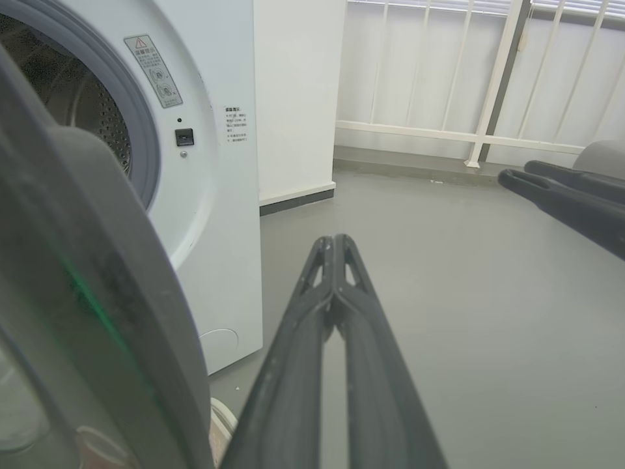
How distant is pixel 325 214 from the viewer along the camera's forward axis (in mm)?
1309

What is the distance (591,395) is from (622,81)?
168.6 cm

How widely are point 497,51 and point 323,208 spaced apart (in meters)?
1.221

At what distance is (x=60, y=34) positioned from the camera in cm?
31.8

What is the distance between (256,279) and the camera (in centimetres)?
59.8

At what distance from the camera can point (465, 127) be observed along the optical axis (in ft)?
5.801

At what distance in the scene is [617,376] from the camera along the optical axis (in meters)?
0.669

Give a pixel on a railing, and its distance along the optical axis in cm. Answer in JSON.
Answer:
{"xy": [494, 85], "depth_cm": 158.1}

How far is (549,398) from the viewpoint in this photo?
630mm

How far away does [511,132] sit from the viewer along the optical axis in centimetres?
171.8

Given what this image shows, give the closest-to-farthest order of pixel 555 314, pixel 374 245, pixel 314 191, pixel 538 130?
pixel 555 314, pixel 374 245, pixel 314 191, pixel 538 130

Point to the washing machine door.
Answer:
(24, 294)

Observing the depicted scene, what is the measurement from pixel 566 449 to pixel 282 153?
112.7 centimetres

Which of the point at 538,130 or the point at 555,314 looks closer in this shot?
the point at 555,314

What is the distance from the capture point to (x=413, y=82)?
67.06 inches

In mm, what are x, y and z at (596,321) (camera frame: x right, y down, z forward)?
(789, 245, 817)

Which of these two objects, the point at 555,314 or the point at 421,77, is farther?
the point at 421,77

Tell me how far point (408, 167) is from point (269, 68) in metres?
1.016

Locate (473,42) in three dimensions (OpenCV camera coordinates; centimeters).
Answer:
(81.3, -97.5, 151.6)
